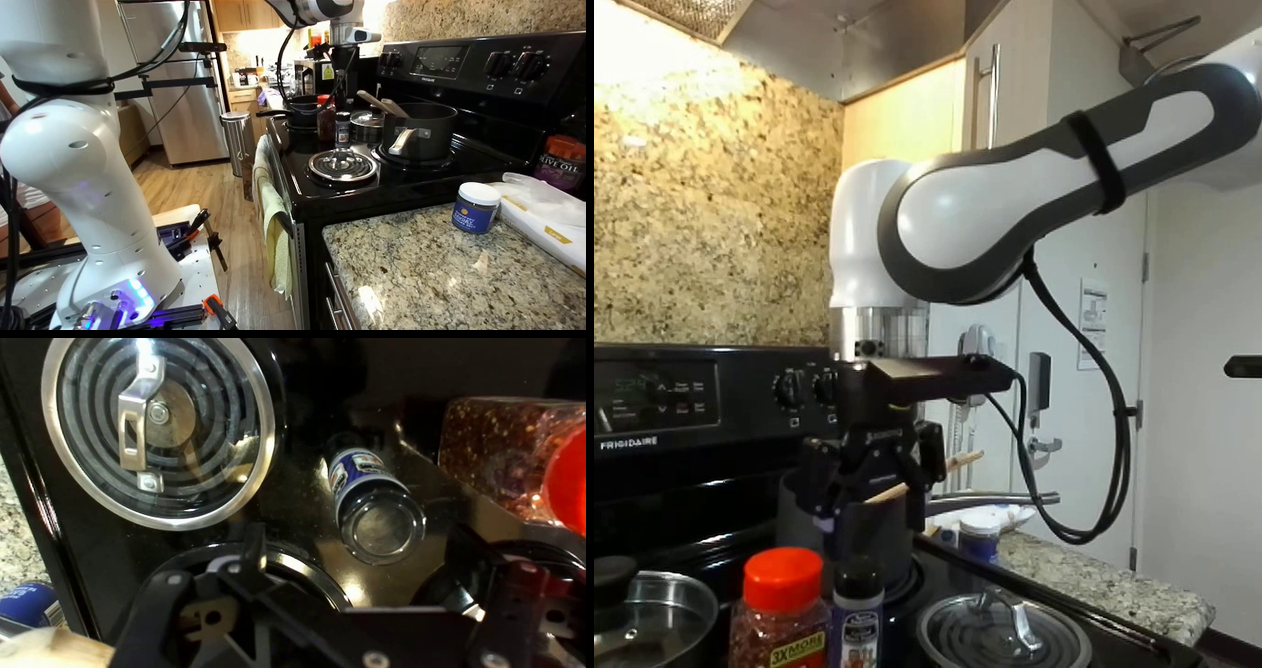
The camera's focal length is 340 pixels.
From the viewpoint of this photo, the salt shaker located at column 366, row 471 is 20 cm away.
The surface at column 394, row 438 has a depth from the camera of 27 cm.
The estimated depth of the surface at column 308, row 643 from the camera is 8 cm.
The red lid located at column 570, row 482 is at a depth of 14 cm.
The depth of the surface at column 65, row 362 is 25 cm.
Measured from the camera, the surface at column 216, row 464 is 27 cm away.
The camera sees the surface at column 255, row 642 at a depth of 10 cm.
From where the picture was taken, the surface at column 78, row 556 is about 32 cm away.
